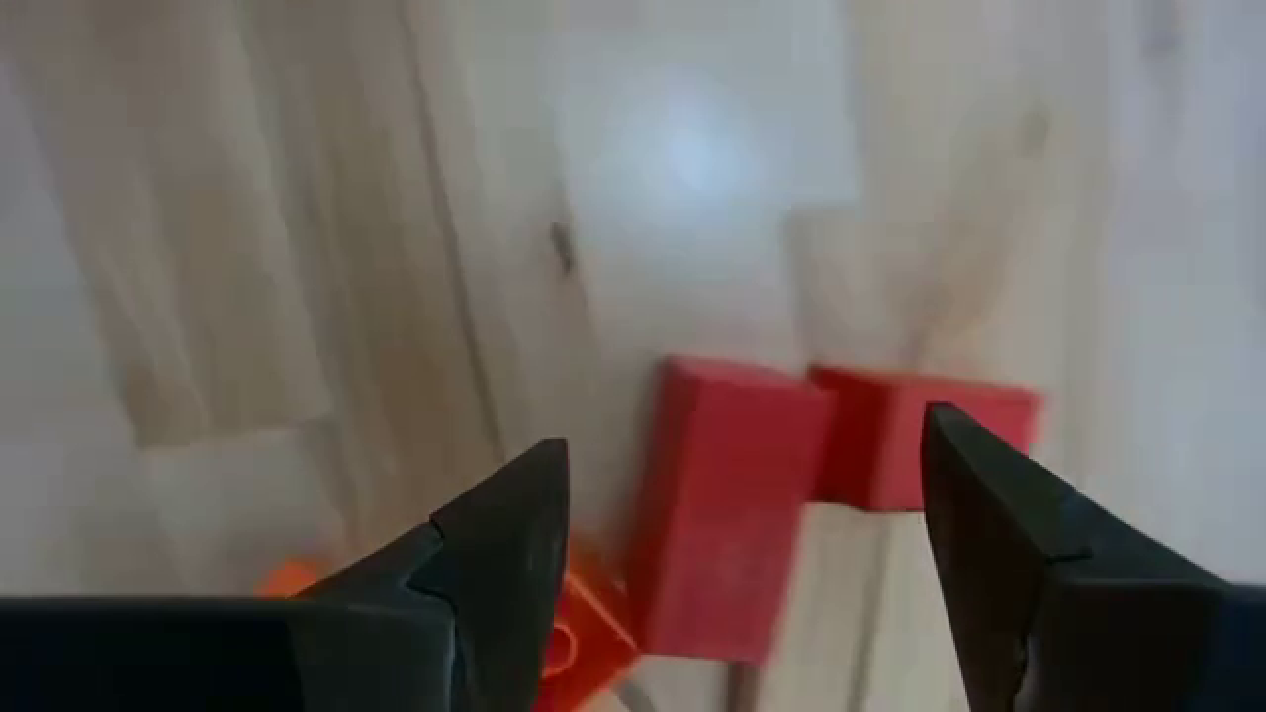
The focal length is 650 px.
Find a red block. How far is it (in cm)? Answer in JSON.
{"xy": [744, 416], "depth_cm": 12.6}
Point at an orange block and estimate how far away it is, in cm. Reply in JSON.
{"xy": [590, 653], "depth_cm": 13.0}
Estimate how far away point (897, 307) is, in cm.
15.4
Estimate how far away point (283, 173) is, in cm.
13.5
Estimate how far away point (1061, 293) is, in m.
0.16
